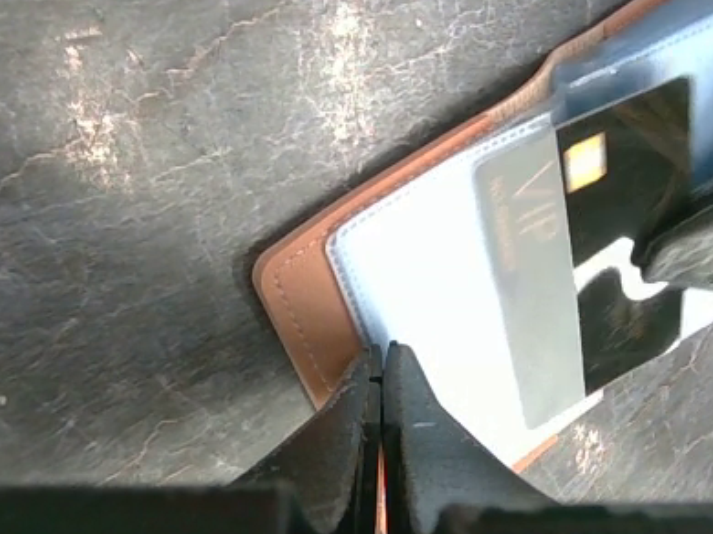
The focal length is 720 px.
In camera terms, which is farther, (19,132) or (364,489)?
(19,132)

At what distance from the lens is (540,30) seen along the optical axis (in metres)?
0.155

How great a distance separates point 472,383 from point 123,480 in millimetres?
80

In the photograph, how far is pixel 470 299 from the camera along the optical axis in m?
0.157

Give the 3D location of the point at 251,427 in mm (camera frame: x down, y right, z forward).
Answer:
(31, -20, 141)

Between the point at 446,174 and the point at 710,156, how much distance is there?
79mm

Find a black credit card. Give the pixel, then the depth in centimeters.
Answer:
[627,196], 16.4 centimeters

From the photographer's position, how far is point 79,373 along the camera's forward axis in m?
0.117

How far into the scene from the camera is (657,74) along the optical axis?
16.0cm

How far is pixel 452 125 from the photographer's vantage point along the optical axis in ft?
0.486

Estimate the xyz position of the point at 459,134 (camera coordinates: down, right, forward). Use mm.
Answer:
(-27, 21, 144)

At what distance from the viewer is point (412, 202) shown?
141mm

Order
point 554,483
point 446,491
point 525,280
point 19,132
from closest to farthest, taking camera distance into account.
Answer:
point 446,491 < point 19,132 < point 525,280 < point 554,483

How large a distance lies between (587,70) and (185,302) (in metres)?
0.099

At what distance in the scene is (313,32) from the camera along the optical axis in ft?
0.402

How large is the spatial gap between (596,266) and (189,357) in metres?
0.098

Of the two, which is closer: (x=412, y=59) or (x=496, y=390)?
(x=412, y=59)

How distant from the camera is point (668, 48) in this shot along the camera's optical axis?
159 mm
